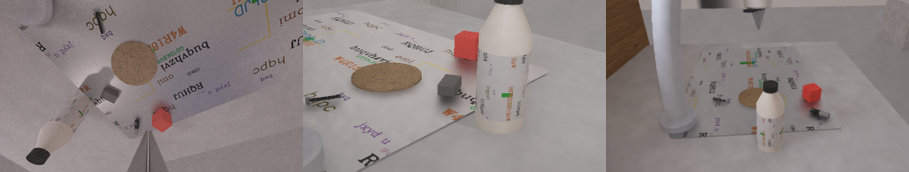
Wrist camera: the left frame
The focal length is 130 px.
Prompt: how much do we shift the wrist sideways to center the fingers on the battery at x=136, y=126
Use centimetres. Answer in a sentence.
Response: Laterally, the battery at x=136, y=126 lies away from the gripper tips by 4 cm left.

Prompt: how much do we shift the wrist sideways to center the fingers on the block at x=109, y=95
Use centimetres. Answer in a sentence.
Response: Laterally, the block at x=109, y=95 lies away from the gripper tips by 10 cm left.

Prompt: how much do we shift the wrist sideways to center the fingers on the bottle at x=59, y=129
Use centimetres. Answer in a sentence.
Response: Laterally, the bottle at x=59, y=129 lies away from the gripper tips by 17 cm left.

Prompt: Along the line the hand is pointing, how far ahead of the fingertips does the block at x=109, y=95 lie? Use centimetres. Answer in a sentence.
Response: Moving straight along its axis, the tool tip reaches the level of the block at x=109, y=95 after 18 cm.

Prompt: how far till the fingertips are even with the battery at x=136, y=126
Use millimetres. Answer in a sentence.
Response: The forward distance from the fingertips along the gripper's pointing direction to the battery at x=136, y=126 is 185 mm.

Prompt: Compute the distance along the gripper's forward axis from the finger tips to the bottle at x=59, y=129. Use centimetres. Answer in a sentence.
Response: The forward distance from the fingertips along the gripper's pointing direction to the bottle at x=59, y=129 is 10 cm.

